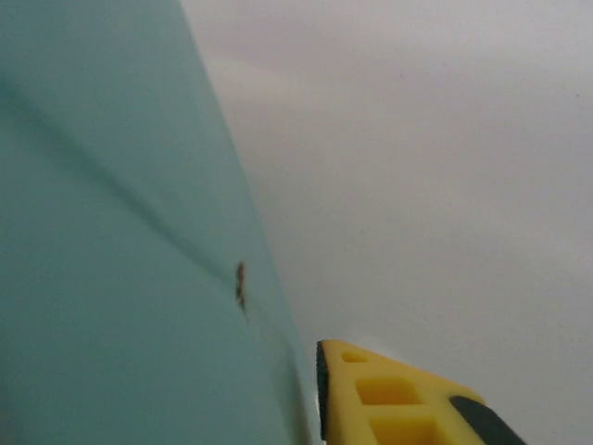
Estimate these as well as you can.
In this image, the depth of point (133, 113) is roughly 22cm.
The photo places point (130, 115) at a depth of 21cm.
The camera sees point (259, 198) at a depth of 22cm.
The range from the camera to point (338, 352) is 8cm.
